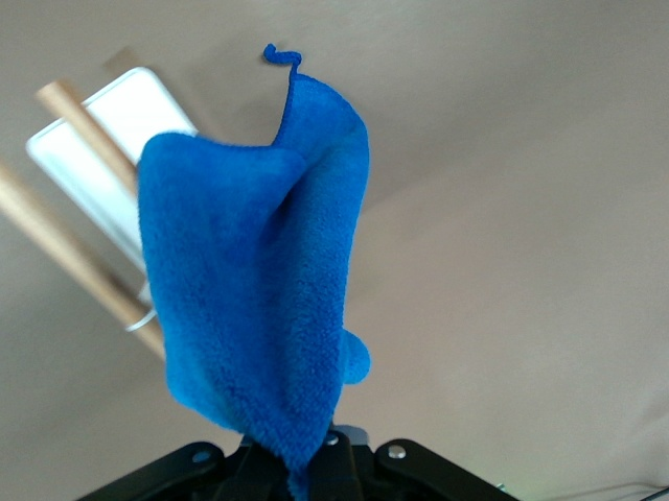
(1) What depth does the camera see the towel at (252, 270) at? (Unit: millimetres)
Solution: 150 mm.
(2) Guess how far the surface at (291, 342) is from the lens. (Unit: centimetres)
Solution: 12.6 cm.
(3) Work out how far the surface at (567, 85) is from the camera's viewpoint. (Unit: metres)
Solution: 0.368 m.
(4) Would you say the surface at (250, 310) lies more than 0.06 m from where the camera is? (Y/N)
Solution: Y.
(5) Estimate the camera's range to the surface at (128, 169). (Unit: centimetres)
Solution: 22.5 cm.
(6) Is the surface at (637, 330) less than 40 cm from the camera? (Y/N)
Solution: N.
